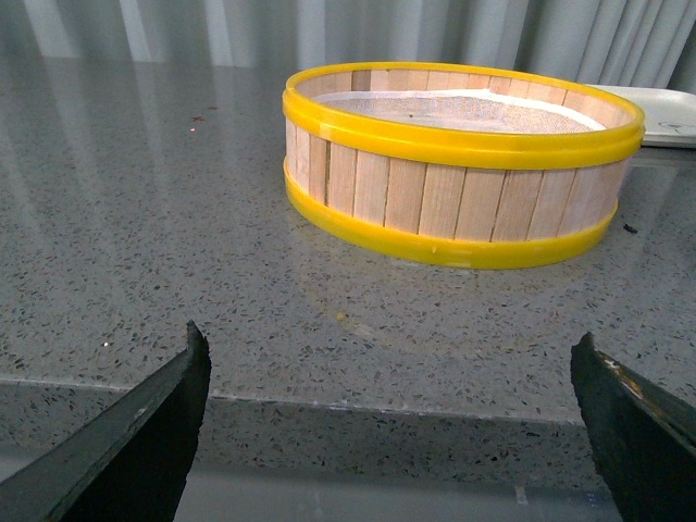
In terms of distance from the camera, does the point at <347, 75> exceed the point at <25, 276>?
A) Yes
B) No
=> A) Yes
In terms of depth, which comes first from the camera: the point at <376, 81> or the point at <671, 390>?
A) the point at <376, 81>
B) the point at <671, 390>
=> B) the point at <671, 390>
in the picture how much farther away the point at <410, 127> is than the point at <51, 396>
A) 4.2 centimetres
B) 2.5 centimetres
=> A) 4.2 centimetres
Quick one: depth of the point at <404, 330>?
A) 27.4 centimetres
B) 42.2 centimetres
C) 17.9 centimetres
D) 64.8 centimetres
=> C) 17.9 centimetres
